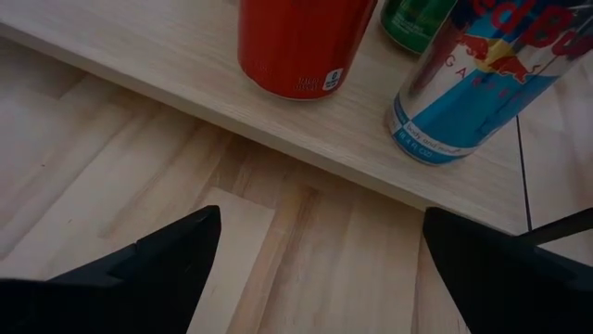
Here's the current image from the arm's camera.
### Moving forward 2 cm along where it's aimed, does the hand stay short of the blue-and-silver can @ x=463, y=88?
yep

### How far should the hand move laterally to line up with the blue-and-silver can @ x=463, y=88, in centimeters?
Looks like 6.0 cm to the right.

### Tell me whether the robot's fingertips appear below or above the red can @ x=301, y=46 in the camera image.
In the camera image, the robot's fingertips are below the red can @ x=301, y=46.

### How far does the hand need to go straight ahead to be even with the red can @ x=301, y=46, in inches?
About 1.9 in along the axis.

